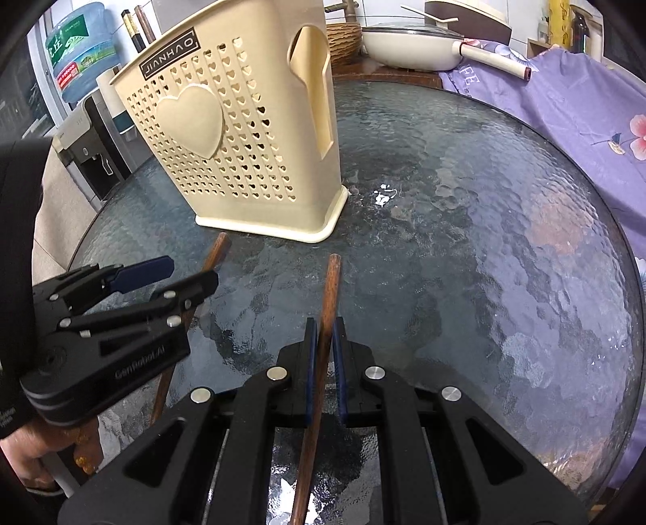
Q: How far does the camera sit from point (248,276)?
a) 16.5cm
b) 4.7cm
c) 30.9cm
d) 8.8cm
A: a
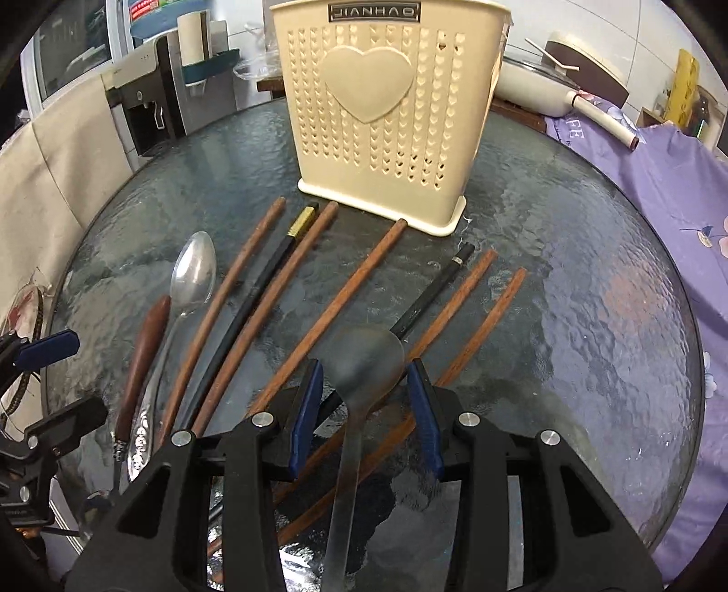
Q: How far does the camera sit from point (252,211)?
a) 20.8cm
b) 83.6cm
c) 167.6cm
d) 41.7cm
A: a
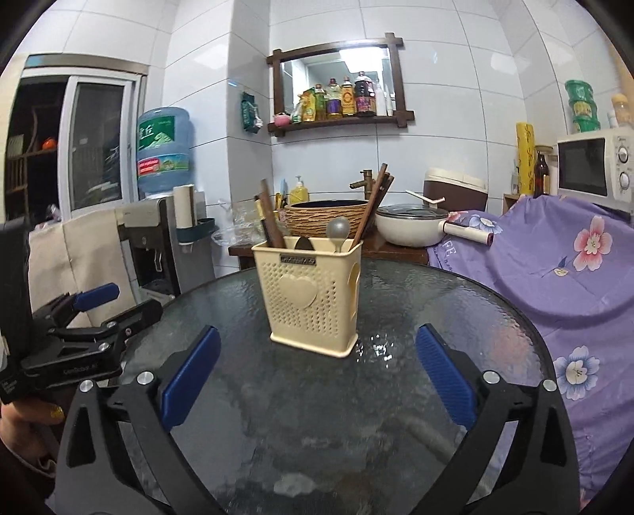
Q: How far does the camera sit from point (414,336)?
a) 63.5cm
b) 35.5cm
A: b
